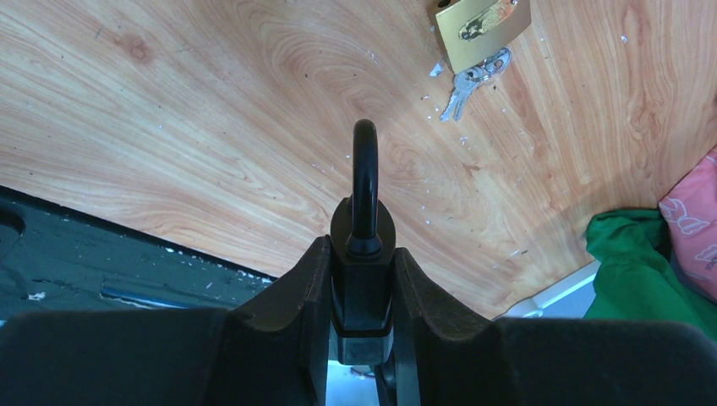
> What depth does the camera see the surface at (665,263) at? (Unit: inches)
16.7 in
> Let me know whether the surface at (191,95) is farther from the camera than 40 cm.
no
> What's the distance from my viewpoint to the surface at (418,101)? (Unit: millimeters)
257 mm
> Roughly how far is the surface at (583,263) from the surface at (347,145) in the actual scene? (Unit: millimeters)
544 mm
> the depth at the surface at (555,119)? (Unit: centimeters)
32.1 cm
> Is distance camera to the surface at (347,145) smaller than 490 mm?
yes
